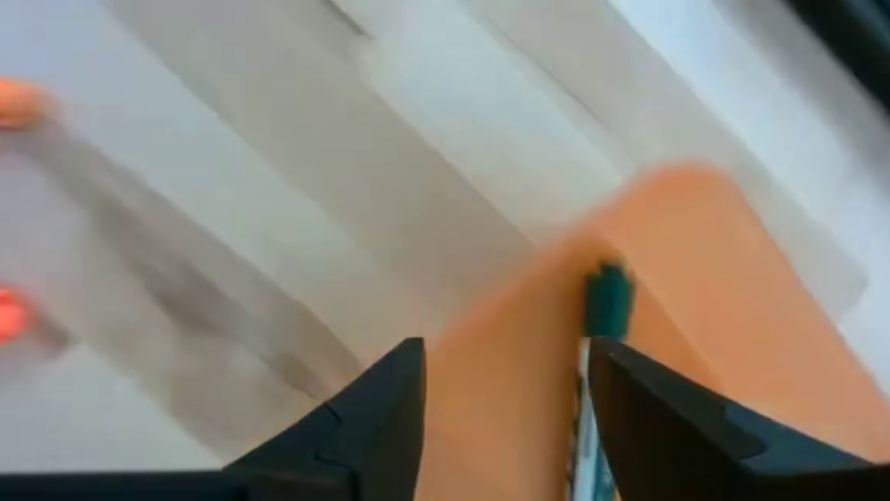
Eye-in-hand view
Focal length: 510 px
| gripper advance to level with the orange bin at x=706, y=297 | 9 centimetres. |
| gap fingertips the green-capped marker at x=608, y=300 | 9 centimetres. |
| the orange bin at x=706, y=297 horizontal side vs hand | Right. |
